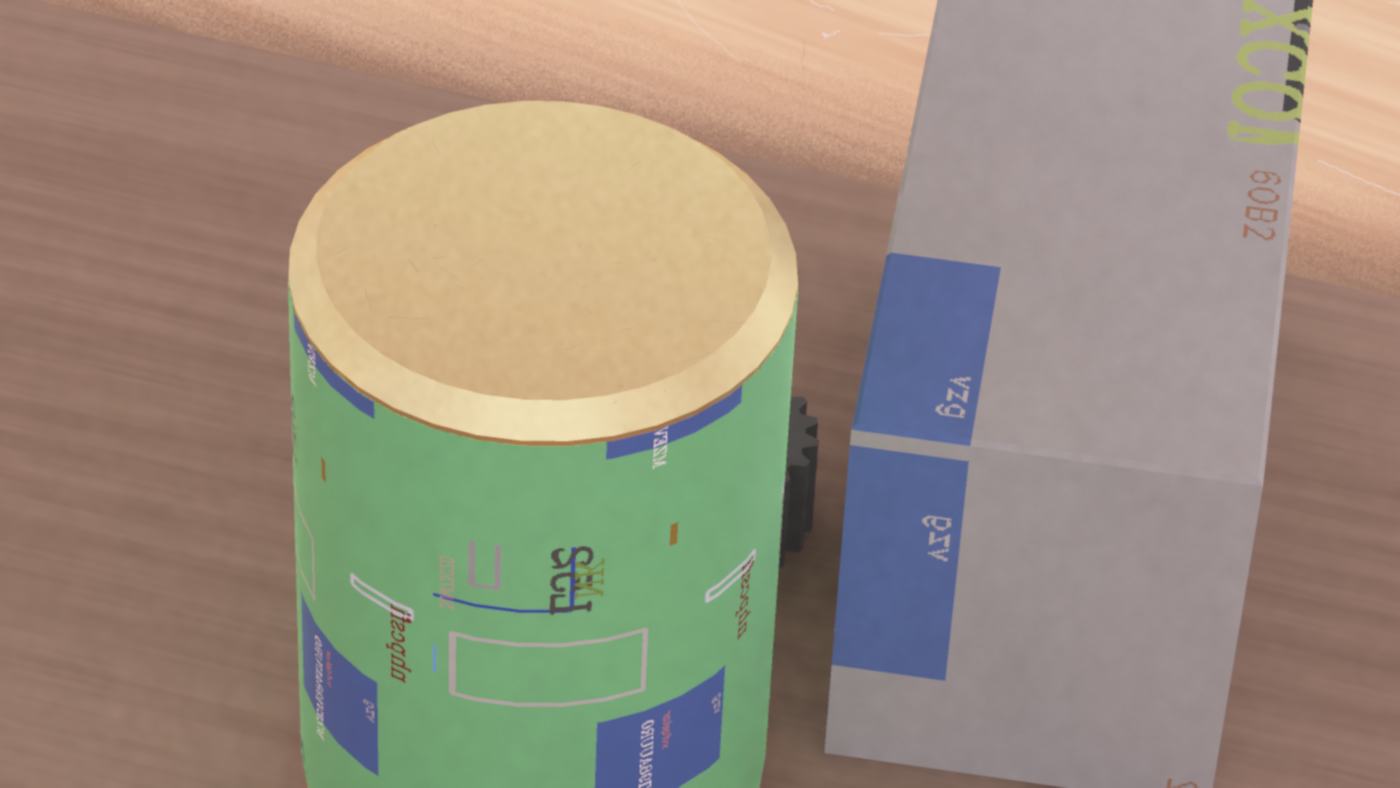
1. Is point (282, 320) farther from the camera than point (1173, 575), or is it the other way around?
point (282, 320)
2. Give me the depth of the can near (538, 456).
26.0 inches
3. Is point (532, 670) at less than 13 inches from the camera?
no
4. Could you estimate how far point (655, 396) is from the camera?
26.1 inches
